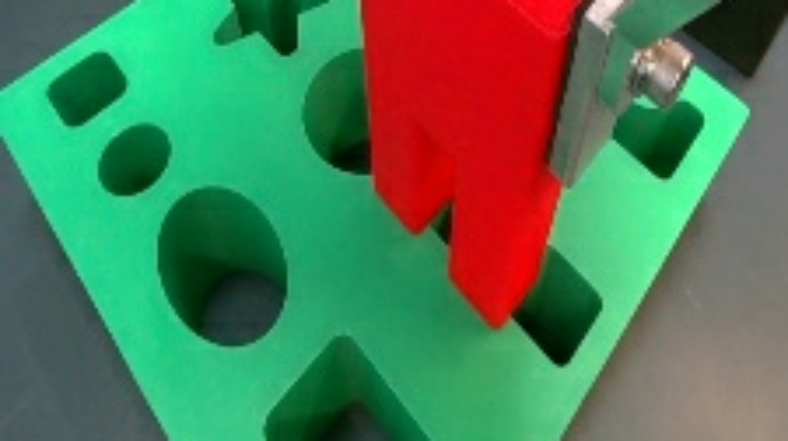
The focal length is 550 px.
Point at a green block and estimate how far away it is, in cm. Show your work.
Location: (187, 141)
Endpoints: (34, 75), (584, 396)
Size in pixels = √((584 - 34)² + (396 - 75)²) = 637 px
Real size ≈ 24.1 cm
Distance = focal length · real size / size in pixels = 550 · 24.1 / 637 = 20.8 cm
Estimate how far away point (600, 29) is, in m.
0.103
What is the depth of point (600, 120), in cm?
12.1
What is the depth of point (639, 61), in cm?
10.8
